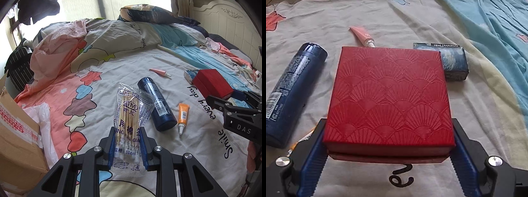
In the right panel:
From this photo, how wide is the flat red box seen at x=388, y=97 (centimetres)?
6.5 cm

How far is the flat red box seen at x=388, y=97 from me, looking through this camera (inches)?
4.1 in

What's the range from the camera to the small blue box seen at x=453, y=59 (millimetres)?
217 mm

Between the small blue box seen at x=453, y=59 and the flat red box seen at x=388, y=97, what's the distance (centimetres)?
13.8 cm

